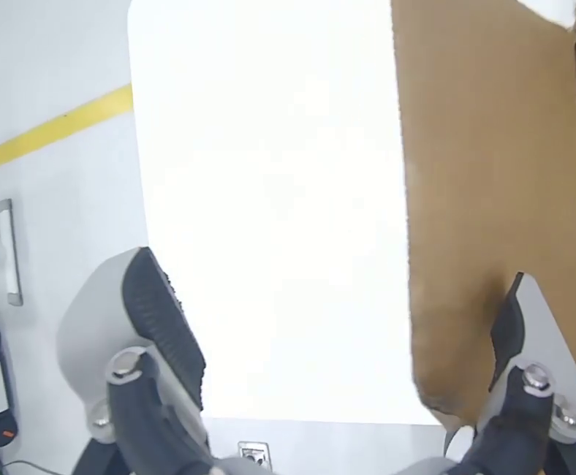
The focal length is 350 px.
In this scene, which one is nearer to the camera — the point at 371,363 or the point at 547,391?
the point at 547,391

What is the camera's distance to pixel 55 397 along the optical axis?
1.518 meters

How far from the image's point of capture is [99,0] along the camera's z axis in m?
1.357

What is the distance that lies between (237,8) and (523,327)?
38.6 centimetres

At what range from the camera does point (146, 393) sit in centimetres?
7.5

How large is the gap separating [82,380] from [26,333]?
186.1cm

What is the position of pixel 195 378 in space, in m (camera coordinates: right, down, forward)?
(-0.026, 0.040, 0.101)

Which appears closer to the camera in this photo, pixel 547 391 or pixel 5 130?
pixel 547 391

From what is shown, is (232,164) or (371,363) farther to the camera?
(232,164)

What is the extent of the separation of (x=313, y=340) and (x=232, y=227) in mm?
141

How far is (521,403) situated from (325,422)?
30.4cm

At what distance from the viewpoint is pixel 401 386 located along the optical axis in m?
0.298

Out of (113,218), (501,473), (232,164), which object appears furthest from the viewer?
(113,218)

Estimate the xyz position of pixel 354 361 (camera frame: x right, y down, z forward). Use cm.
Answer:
(6.2, 11.6, 31.7)

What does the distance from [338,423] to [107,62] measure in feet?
4.703

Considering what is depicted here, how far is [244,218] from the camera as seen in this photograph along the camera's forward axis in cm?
36.5

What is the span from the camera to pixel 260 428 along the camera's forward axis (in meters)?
0.368

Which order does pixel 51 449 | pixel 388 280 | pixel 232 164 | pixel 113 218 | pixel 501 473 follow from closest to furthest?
pixel 501 473 < pixel 388 280 < pixel 232 164 < pixel 113 218 < pixel 51 449

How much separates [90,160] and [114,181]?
142 mm

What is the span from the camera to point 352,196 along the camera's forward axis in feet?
1.028

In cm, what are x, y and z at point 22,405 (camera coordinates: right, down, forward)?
(-119.5, 75.0, 162.7)

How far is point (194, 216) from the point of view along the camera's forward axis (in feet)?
1.287

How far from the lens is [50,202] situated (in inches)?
57.40
